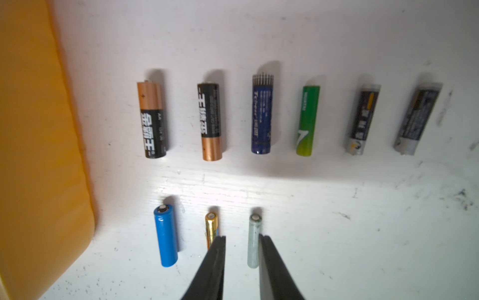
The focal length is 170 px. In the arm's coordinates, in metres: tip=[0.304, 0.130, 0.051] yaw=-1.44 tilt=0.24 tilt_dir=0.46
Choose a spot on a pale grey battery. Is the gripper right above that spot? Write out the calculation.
Pale grey battery: at (255, 219)
Going straight down, the gripper lands at: (244, 204)
Error right in the image ≈ 0.009 m
Error up in the image ≈ -0.009 m
Image right, in the arm's axes = (cos(yaw), sin(yaw)) = (cos(-1.44), sin(-1.44)) = (0.130, -0.991)
Image up, in the arm's axes = (-sin(yaw), cos(yaw)) = (0.991, 0.130)
Move = error right * image right + error up * image up = 0.009 * (0.130, -0.991) + (-0.009) * (0.991, 0.130) = (-0.008, -0.010) m
New position = tip + move = (0.304, 0.130) + (-0.008, -0.010) = (0.296, 0.120) m
Length of the move = sqrt((-0.008)^2 + (-0.010)^2) = 0.013 m
Lined up (within 0.02 m)? 0.013 < 0.02, so yes
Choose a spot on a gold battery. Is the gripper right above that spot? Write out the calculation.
Gold battery: at (212, 218)
Going straight down, the gripper lands at: (244, 204)
Error right in the image ≈ -0.024 m
Error up in the image ≈ -0.009 m
Image right, in the arm's axes = (cos(yaw), sin(yaw)) = (cos(-1.44), sin(-1.44)) = (0.130, -0.991)
Image up, in the arm's axes = (-sin(yaw), cos(yaw)) = (0.991, 0.130)
Move = error right * image right + error up * image up = -0.024 * (0.130, -0.991) + (-0.009) * (0.991, 0.130) = (-0.012, 0.023) m
New position = tip + move = (0.304, 0.130) + (-0.012, 0.023) = (0.292, 0.153) m
Length of the move = sqrt((-0.012)^2 + 0.023^2) = 0.026 m
Lined up (within 0.02 m)? 0.026 >= 0.02, so no
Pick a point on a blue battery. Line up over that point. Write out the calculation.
Blue battery: at (163, 211)
Going straight down, the gripper lands at: (244, 204)
Error right in the image ≈ -0.063 m
Error up in the image ≈ -0.005 m
Image right, in the arm's axes = (cos(yaw), sin(yaw)) = (cos(-1.44), sin(-1.44)) = (0.130, -0.991)
Image up, in the arm's axes = (-sin(yaw), cos(yaw)) = (0.991, 0.130)
Move = error right * image right + error up * image up = -0.063 * (0.130, -0.991) + (-0.005) * (0.991, 0.130) = (-0.013, 0.062) m
New position = tip + move = (0.304, 0.130) + (-0.013, 0.062) = (0.291, 0.192) m
Length of the move = sqrt((-0.013)^2 + 0.062^2) = 0.063 m
Lined up to begin with (within 0.02 m)? 0.063 >= 0.02, so no
